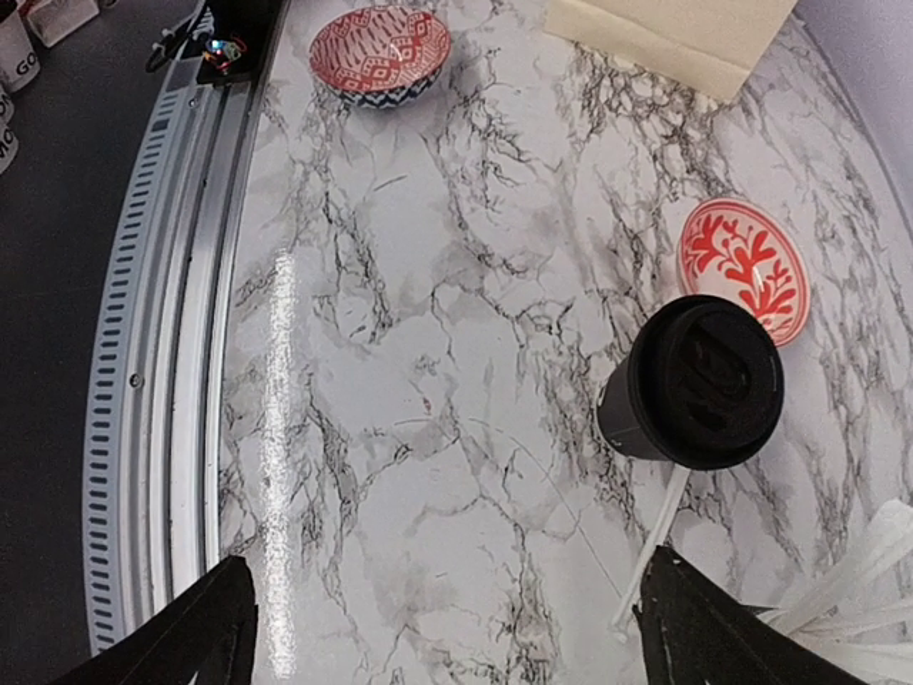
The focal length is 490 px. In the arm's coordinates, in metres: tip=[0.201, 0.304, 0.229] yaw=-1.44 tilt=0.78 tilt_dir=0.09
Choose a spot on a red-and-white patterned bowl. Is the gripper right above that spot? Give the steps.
Red-and-white patterned bowl: at (736, 256)
Spot straight below the gripper: (434, 528)
Gap right in the picture ≈ 0.239 m
Gap up in the picture ≈ 0.185 m
Picture right, in the arm's axes = (cos(yaw), sin(yaw)) = (cos(-1.44), sin(-1.44)) = (0.130, -0.991)
Picture up, in the arm's axes = (-sin(yaw), cos(yaw)) = (0.991, 0.130)
Move = gap right * picture right + gap up * picture up = 0.239 * (0.130, -0.991) + 0.185 * (0.991, 0.130) = (0.214, -0.213) m
Target = tip + move = (0.201, 0.304) + (0.214, -0.213) = (0.415, 0.091) m
Length of the move = sqrt(0.214^2 + (-0.213)^2) = 0.302 m
Lined up (within 0.02 m)? 0.302 >= 0.02, so no
